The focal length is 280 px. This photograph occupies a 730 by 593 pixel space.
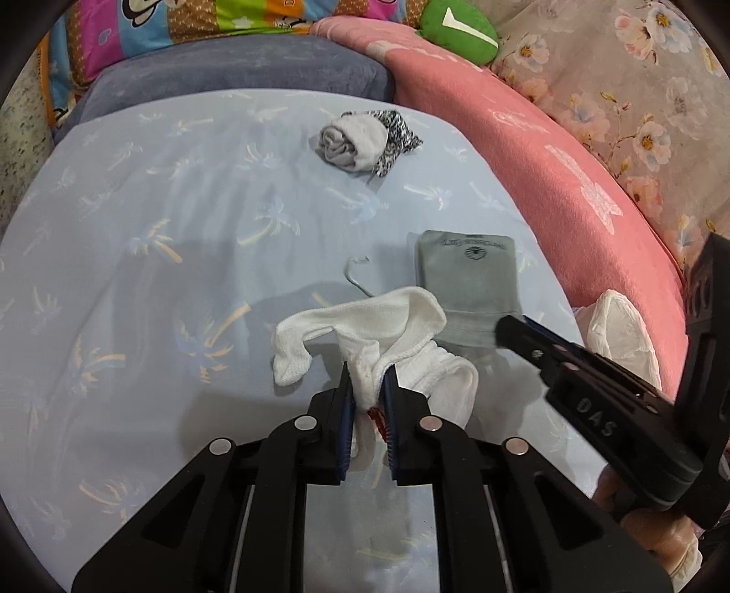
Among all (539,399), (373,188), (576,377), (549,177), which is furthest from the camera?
(549,177)

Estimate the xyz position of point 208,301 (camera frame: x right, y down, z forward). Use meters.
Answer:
(-0.100, 0.002, 0.152)

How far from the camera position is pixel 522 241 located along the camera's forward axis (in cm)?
28.7

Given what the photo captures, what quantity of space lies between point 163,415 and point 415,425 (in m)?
0.134

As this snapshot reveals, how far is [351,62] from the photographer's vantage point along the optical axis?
1.598ft

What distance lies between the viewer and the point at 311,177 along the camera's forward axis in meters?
0.226

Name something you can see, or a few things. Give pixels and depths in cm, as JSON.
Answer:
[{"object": "white sock", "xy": [365, 329], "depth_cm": 12.4}]

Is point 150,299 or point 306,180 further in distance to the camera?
point 306,180

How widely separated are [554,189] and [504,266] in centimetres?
33.3

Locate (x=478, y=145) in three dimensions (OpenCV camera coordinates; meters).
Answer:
(0.204, -0.290, 0.450)

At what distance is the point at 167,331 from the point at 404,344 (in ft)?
0.449

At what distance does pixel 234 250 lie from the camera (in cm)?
17.2

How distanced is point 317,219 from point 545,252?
0.413 meters

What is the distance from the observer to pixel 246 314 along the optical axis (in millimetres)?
156

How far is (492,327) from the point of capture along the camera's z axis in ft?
0.543

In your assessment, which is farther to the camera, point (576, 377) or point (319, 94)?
point (319, 94)

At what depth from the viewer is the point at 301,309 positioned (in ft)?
0.555

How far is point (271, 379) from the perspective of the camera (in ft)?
0.472
